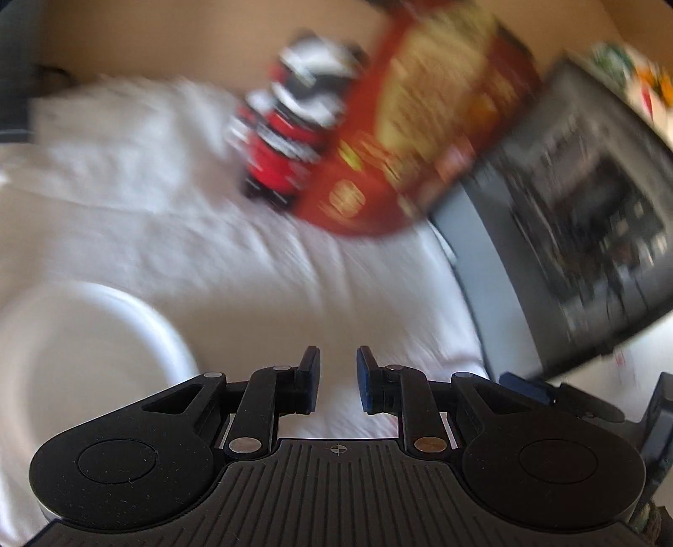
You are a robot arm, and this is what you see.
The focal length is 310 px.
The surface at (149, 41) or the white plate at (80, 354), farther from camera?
the surface at (149, 41)
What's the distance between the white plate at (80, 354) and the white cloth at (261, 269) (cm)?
Approximately 23.0cm.
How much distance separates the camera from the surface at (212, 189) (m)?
I'd say 0.384m.
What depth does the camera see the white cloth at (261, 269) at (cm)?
37.2cm, roughly.
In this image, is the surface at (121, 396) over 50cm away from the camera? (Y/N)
N
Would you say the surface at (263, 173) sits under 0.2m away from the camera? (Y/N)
N
